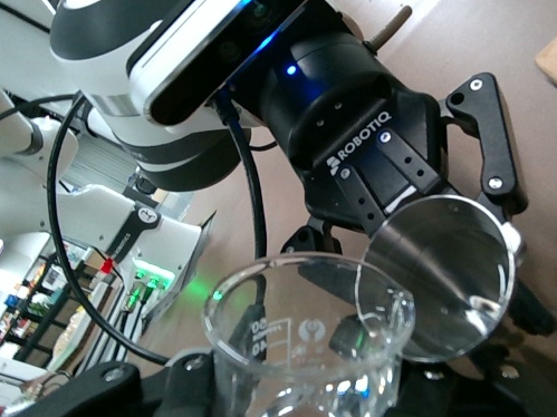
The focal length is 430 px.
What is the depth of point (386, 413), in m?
0.09
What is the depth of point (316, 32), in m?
0.20
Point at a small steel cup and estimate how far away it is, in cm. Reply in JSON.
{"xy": [434, 277], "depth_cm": 14.9}
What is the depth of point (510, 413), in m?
0.10
